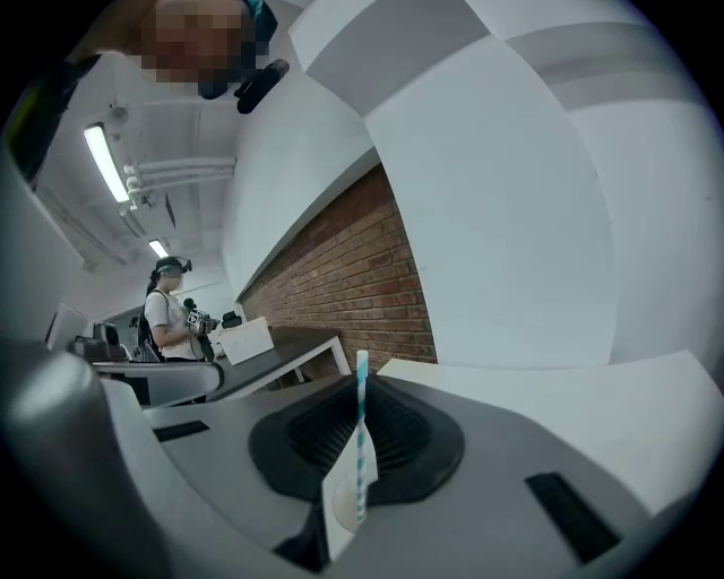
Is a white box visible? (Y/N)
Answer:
Y.
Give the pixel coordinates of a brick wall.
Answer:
<362, 273>
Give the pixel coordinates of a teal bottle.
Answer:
Teal bottle not found.
